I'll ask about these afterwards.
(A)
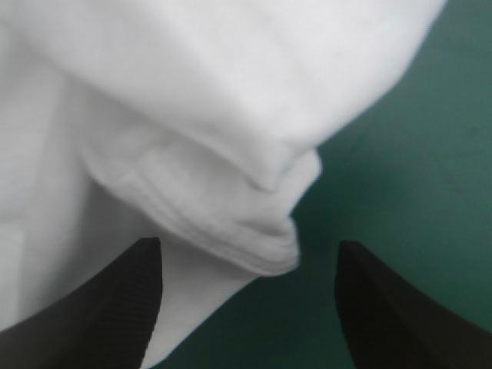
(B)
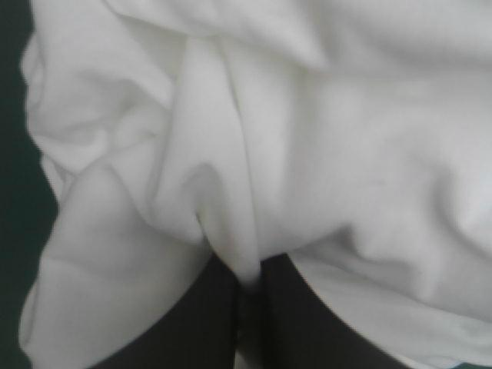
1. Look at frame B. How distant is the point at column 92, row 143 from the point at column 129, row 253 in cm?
Around 3.7 centimetres, point to point.
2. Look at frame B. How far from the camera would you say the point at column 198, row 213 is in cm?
Roughly 11.0 centimetres from the viewpoint.
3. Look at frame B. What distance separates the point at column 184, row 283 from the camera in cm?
12.3 centimetres.
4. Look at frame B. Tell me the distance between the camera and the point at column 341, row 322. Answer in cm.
Roughly 7.5 centimetres from the viewpoint.
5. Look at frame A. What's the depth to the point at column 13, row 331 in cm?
6.9 centimetres or so.
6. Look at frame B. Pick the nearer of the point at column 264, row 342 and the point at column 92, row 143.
The nearer one is the point at column 264, row 342.
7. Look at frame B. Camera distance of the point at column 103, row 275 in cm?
It's about 12.4 centimetres away.
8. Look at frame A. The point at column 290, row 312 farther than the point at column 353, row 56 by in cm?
It's 2.7 centimetres deeper.
